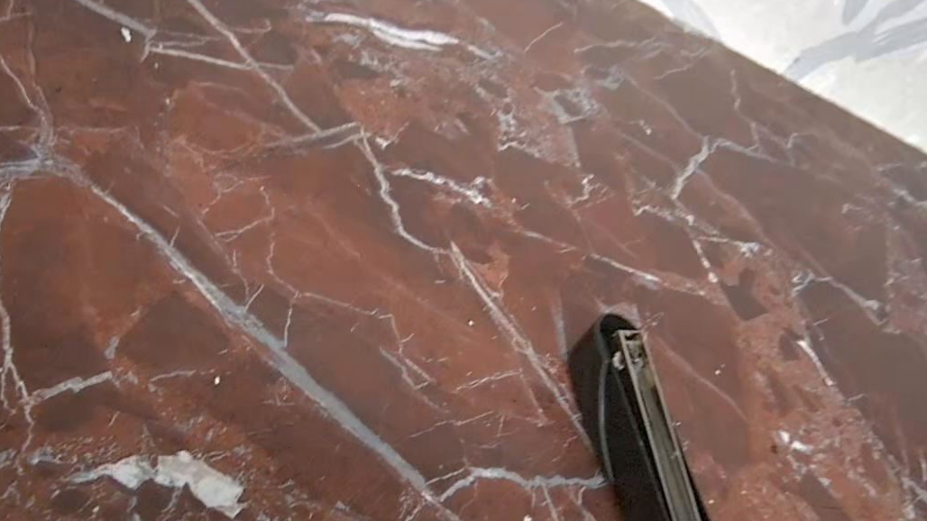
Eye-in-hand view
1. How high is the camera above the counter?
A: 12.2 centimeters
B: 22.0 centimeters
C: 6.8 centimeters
B
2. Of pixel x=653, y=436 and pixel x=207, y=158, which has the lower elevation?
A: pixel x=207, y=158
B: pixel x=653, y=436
A
